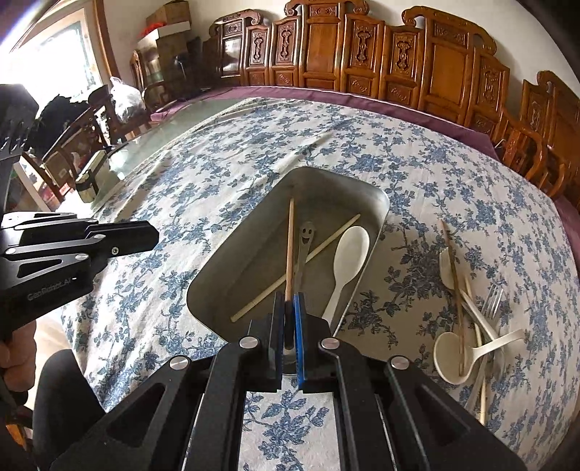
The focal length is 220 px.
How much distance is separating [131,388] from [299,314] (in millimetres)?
220

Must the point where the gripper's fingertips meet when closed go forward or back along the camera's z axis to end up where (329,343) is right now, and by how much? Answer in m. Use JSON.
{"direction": "back", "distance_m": 0.051}

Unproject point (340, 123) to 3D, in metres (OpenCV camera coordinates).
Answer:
(0.121, -0.282, 0.453)

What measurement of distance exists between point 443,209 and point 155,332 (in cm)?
41.4

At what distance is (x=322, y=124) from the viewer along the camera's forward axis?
0.459 m

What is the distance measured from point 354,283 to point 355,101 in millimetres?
1011

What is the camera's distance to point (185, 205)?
0.321 m

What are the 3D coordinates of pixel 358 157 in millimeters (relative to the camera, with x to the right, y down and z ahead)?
(123, -154, 362)

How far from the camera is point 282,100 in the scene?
59.6 centimetres

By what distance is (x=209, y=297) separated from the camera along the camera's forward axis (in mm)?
199

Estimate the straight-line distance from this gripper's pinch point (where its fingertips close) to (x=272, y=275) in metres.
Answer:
0.108

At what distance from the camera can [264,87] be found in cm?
116.0

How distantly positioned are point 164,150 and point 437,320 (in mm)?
626

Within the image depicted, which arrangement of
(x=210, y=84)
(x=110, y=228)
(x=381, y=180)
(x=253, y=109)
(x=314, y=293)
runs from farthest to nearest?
(x=210, y=84)
(x=253, y=109)
(x=381, y=180)
(x=314, y=293)
(x=110, y=228)

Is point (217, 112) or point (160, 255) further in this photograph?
point (217, 112)

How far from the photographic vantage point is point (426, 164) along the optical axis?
0.348 m

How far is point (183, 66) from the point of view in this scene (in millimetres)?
1105

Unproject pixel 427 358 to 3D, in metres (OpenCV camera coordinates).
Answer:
(0.134, 0.110, 0.163)

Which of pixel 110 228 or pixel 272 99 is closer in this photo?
pixel 110 228

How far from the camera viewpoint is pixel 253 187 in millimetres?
327

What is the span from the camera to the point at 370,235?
0.254 meters

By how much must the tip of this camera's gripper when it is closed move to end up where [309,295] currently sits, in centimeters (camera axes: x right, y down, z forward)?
(2.0, 1.4, 8.7)

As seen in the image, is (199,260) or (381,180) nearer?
(199,260)

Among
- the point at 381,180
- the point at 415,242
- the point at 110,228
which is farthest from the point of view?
the point at 381,180

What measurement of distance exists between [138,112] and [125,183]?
1433 millimetres

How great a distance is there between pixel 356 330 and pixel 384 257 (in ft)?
0.299

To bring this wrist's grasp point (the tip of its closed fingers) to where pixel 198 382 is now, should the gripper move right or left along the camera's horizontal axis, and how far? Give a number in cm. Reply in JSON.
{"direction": "left", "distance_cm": 3.4}
